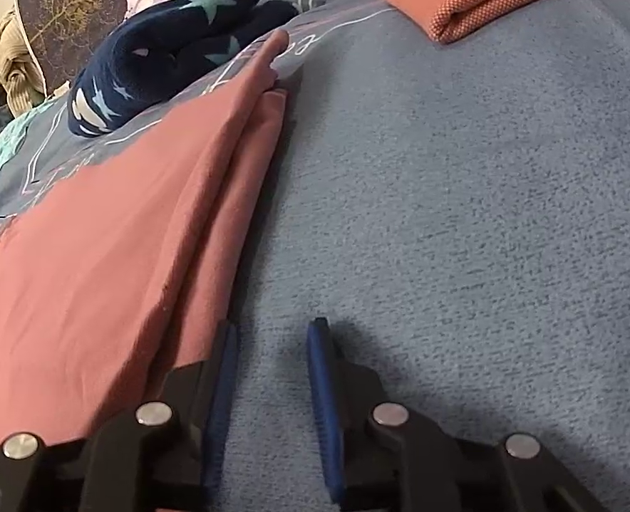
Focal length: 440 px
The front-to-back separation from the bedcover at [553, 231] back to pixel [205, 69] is 11.0 inches.
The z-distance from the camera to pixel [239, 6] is 15.2 inches.
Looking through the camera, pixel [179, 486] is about 2.7 inches away.
